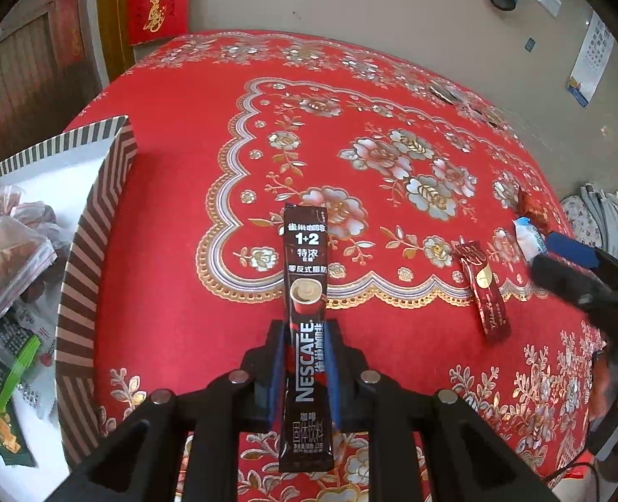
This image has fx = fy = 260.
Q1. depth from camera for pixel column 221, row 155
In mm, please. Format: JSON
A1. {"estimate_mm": 182}

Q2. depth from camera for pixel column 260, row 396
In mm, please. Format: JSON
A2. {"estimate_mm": 71}

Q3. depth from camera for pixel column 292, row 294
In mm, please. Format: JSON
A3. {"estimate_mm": 125}

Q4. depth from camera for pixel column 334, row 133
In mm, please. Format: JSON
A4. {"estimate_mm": 223}

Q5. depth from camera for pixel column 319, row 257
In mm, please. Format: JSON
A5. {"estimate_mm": 137}

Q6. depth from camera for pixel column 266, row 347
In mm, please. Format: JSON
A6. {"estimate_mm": 96}

